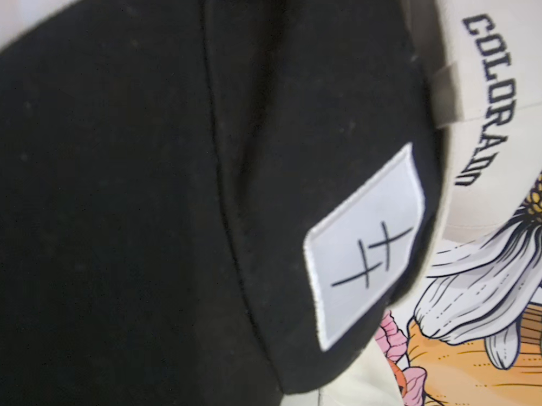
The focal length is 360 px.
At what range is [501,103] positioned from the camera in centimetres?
13.9

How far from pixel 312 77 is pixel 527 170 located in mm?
106

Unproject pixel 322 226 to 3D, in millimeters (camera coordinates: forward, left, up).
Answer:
(105, -13, -7)

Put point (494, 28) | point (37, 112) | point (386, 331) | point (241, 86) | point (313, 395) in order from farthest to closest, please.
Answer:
point (386, 331) → point (313, 395) → point (494, 28) → point (241, 86) → point (37, 112)

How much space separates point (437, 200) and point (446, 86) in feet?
0.113

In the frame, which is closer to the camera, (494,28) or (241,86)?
(241,86)

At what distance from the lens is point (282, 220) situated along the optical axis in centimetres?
9.6

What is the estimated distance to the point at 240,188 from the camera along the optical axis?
0.293 ft

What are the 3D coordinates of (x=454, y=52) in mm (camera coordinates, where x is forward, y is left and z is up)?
(130, -51, 40)

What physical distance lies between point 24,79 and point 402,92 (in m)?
0.102

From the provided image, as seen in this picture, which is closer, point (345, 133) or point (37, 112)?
point (37, 112)

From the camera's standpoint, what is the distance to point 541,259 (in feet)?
1.161

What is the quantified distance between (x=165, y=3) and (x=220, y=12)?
0.013m

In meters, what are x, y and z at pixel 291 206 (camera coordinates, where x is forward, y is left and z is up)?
(0.097, -0.004, -0.001)

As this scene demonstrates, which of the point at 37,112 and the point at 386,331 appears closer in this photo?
the point at 37,112

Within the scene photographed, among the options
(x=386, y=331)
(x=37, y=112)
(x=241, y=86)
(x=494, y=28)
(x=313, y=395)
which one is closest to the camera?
(x=37, y=112)

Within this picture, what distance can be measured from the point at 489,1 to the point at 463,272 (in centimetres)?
29.3

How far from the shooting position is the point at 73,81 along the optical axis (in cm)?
7.0

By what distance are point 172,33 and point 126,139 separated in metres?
0.026

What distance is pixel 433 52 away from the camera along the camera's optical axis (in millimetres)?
132

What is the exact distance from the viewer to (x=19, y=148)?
0.062 meters

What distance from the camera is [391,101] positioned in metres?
0.120

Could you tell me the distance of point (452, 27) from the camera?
0.129 metres
